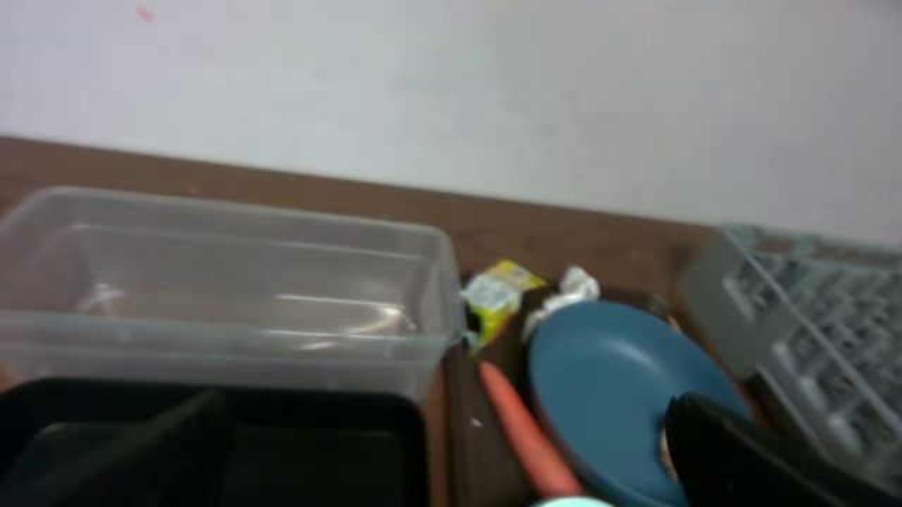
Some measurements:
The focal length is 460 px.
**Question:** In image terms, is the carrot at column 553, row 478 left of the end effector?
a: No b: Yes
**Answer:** a

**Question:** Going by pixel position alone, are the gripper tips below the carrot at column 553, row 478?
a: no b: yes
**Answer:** a

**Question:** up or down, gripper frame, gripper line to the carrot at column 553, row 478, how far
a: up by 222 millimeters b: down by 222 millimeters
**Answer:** b

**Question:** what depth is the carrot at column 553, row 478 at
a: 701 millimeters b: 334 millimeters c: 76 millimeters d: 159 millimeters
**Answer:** b

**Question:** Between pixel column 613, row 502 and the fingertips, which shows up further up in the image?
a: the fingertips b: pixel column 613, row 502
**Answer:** a

